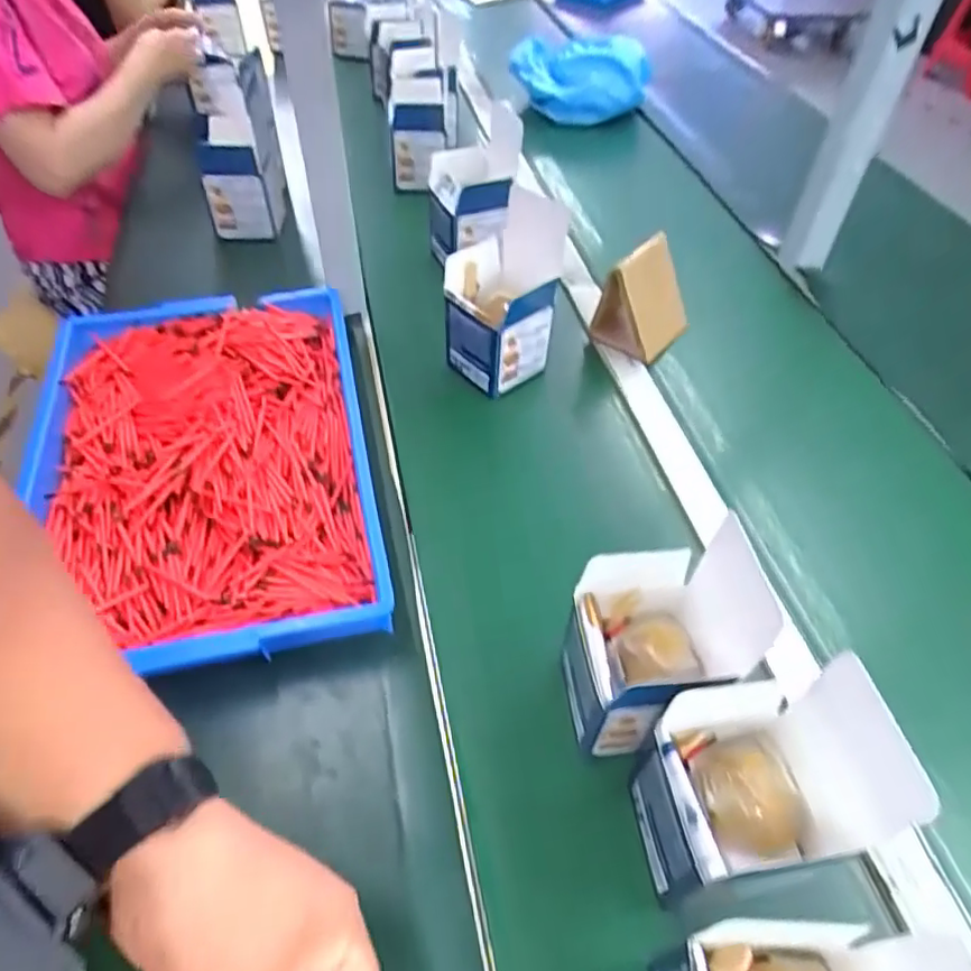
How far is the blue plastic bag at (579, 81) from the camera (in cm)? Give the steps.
Endpoints: (511, 73), (650, 71)
Real size ≈ 26.1 cm
Size in the image = sqrt((650 - 511)^2 + (73 - 71)^2) = 139 px
Focal length ≈ 660 px
Distance from the camera = focal length * real size / size in the image = 660 * 26.1 / 139 = 123.9 cm
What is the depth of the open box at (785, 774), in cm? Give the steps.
Endpoints: (640, 837), (915, 752)
Real size ≈ 16.7 cm
Size in the image = sqrt((915 - 640)^2 + (837 - 752)^2) = 288 px
Distance from the camera = focal length * real size / size in the image = 660 * 16.7 / 288 = 38.3 cm
